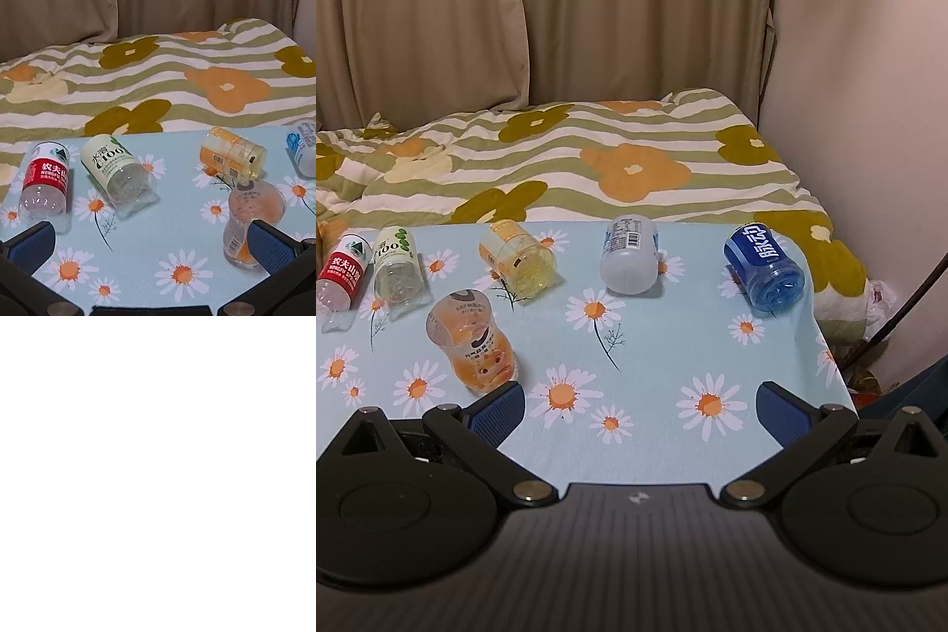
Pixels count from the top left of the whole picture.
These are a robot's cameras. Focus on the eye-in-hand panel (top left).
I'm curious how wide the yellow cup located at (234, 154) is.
5.6 centimeters
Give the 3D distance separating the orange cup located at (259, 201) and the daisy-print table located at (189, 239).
10.6 centimeters
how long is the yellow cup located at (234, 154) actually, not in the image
8.8 centimeters
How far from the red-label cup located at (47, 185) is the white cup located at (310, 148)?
35.4 centimeters
